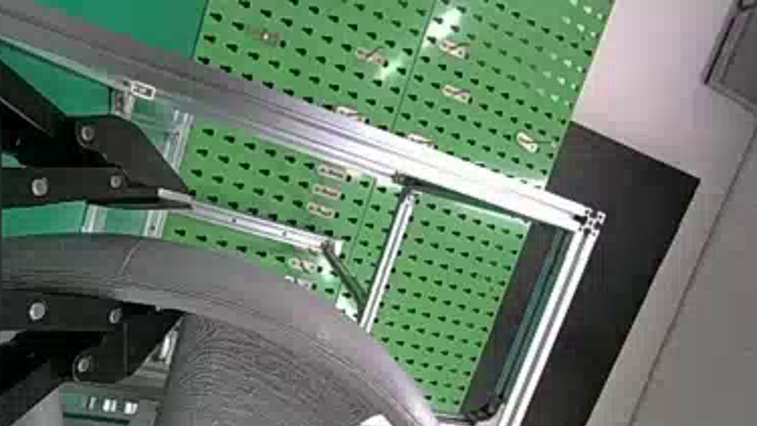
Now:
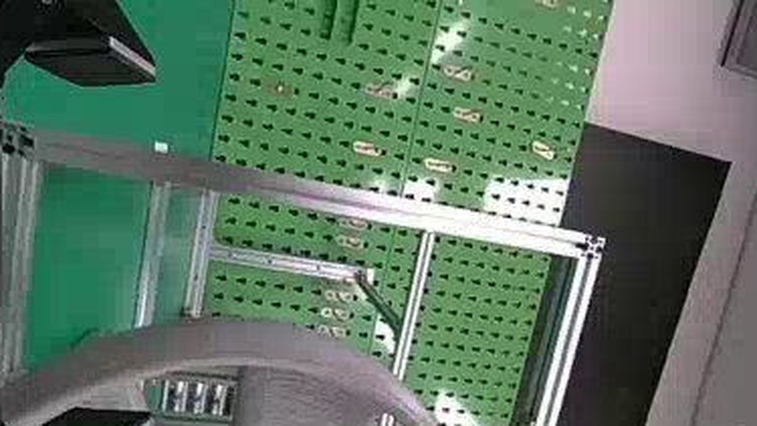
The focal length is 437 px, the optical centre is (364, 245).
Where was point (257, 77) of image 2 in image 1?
[241, 21]
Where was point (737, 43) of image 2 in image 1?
[722, 63]
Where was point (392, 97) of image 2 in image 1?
[383, 65]
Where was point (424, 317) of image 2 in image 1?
[388, 297]
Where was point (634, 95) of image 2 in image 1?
[621, 100]
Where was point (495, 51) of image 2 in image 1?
[493, 32]
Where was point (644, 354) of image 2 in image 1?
[595, 355]
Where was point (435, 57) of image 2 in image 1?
[431, 29]
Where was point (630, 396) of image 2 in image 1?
[576, 395]
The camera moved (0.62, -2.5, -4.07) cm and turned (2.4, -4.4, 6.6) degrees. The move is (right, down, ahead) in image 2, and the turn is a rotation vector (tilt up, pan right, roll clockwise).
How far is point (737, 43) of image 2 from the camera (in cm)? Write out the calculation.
Same point in image 1: (722, 63)
Lens distortion: small
With the camera's turn undone = (722, 63) rotated by (-2.4, 4.4, -6.6) degrees = (750, 29)
Shift in y = 29 - 43 = -14 px
Pixels from centre = 29 - 245 = -216 px
Depth = (focal length * move down - pixels from centre * move ahead) / shift = (437 * (-2.5) - (-216) * (-4.07)) / (-14) = (-1092.5 - 879.12) / (-14) = -1971.62 / (-14) = 140.8 cm
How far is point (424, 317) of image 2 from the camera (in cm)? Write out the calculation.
Same point in image 1: (388, 297)
Lens distortion: small
With the camera's turn undone = (388, 297) rotated by (-2.4, 4.4, -6.6) degrees = (429, 311)
Shift in y = 311 - 317 = -6 px, too small to triangulate
Depth ~ 124.9 cm
